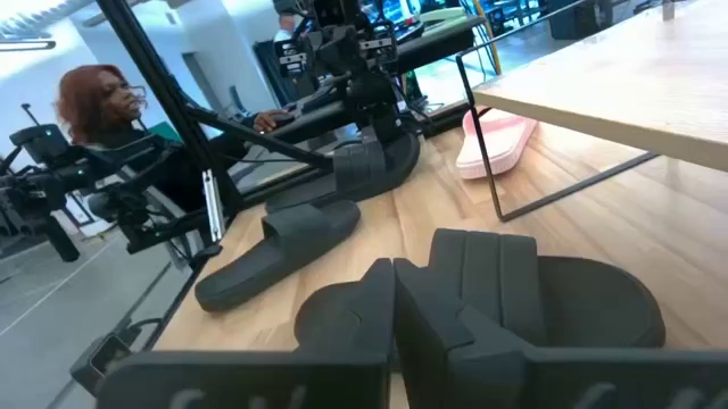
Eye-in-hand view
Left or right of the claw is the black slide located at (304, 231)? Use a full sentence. Relative to the gripper, the black slide located at (304, 231) is on the left.
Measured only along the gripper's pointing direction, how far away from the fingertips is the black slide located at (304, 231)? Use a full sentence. Looking down the gripper's axis, the fingertips are behind the black slide located at (304, 231) by 0.337 metres.
